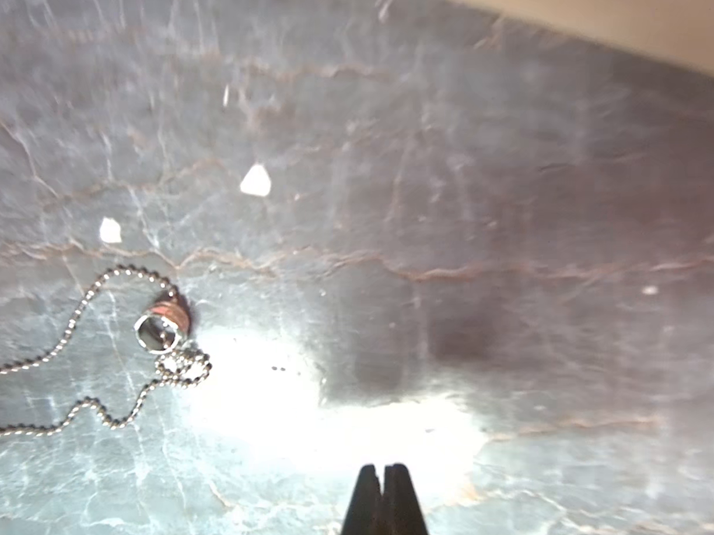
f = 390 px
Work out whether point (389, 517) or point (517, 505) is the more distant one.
Point (517, 505).

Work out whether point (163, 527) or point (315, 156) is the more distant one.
Point (163, 527).

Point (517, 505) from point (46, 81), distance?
About 7.7 inches.

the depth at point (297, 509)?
About 5.5 inches.

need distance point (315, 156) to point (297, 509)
About 4.4 inches.

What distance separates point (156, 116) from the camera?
About 4.8 inches.

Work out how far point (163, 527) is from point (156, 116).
About 5.1 inches.

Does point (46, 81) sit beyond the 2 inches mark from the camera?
Yep.

